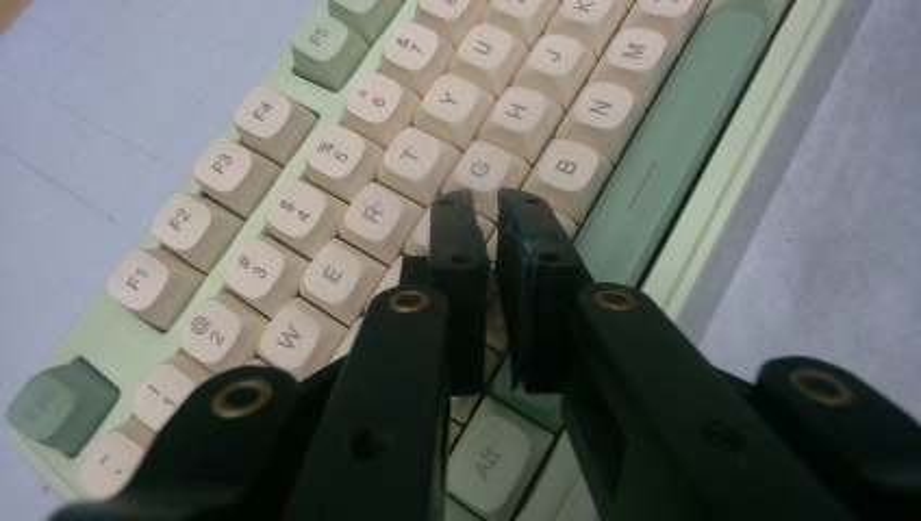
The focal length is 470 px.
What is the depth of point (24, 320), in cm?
17.9
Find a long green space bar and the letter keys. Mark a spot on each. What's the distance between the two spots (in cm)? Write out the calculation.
Long green space bar: at (680, 140), depth ≈ 11.3 cm
Letter keys: at (413, 157), depth ≈ 12.5 cm
Offset in the image plane ≈ 6.6 cm
Depth offset = 12.5 - 11.3 = 1.2 cm
Straight-line distance = sqrt(offset in the image plane^2 + depth offset^2) = sqrt(6.6^2 + 1.2^2) = 6.7 cm
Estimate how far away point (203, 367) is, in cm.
12.0
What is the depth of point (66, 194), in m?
0.20
